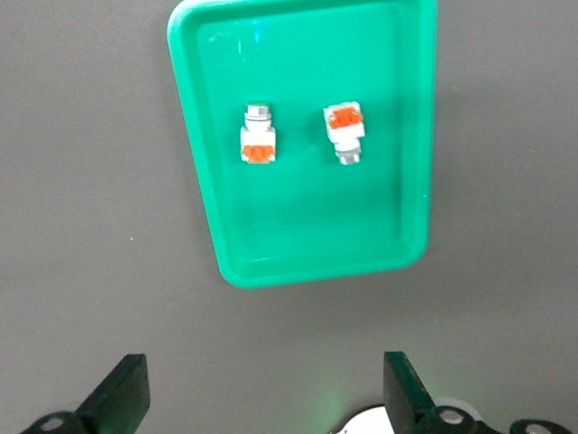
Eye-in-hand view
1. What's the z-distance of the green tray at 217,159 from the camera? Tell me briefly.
Around 46.5 centimetres.
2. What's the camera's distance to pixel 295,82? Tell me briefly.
I'd estimate 44.4 centimetres.
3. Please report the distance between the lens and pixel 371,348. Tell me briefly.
About 61.3 centimetres.
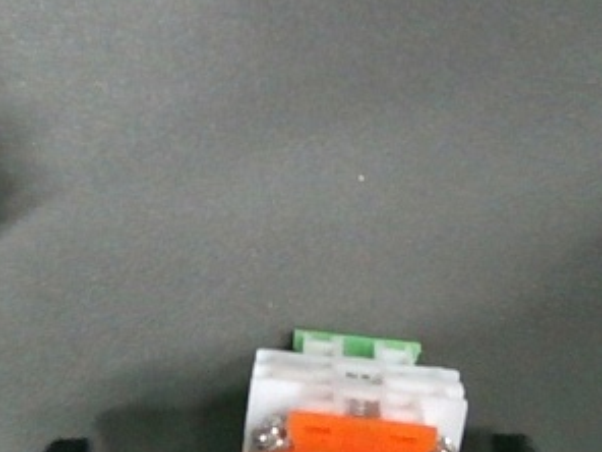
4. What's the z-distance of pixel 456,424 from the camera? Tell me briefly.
Around 13.5 centimetres.
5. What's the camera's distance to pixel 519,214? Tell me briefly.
I'd estimate 14.1 centimetres.
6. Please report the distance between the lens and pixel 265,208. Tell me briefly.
About 14.2 centimetres.
